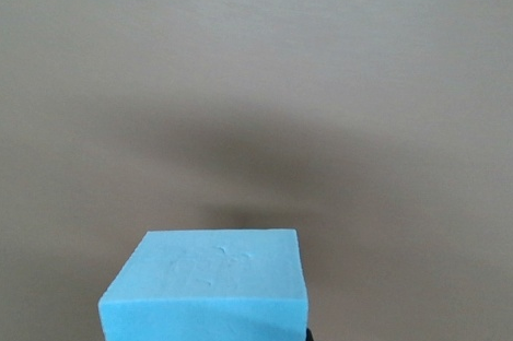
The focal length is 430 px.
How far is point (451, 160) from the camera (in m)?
0.263
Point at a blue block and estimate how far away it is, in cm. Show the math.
Position in the image: (202, 310)
Edges: (105, 337), (304, 337)
Size in the image = 304 - 105 = 199 px
Physical size ≈ 5.9 cm
Depth = focal length * physical size / size in the image = 430 * 5.9 / 199 = 12.7 cm
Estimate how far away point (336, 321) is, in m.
0.301
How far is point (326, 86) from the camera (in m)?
0.256
